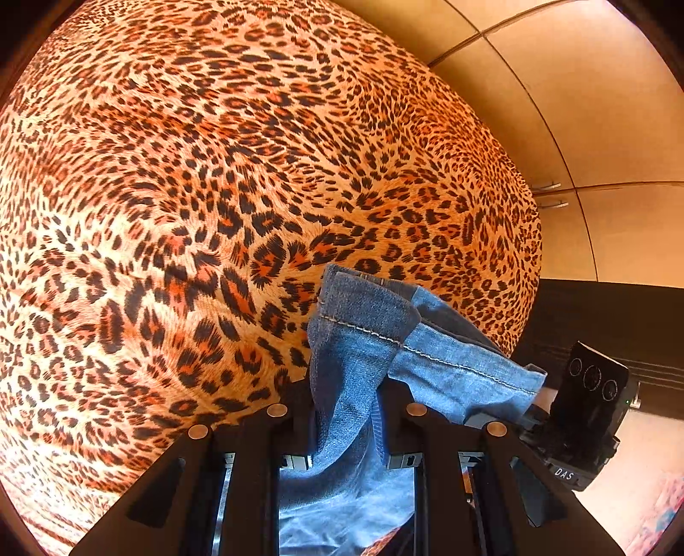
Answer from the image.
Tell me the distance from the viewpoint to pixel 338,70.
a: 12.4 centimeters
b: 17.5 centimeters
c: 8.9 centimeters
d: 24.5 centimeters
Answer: d
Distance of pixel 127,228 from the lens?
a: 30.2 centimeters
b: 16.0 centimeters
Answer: b
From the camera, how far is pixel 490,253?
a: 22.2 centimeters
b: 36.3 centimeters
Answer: b
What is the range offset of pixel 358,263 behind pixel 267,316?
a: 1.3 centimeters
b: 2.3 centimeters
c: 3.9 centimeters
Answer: c
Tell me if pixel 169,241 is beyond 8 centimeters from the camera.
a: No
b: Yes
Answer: b
